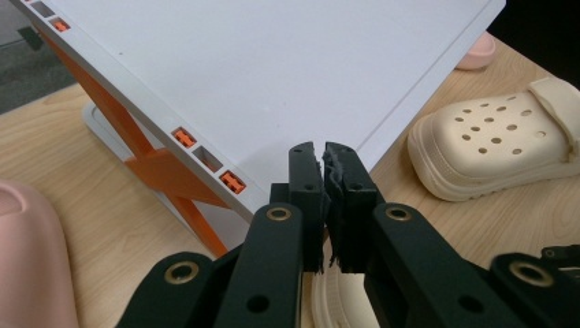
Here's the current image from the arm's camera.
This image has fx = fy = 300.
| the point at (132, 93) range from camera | 12.1 cm |
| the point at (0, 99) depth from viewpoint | 101.8 cm |
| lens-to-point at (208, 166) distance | 11.5 cm |
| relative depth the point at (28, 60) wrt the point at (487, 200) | 78.8 cm |
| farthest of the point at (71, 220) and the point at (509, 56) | the point at (509, 56) |
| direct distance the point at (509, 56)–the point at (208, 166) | 55.5 cm |
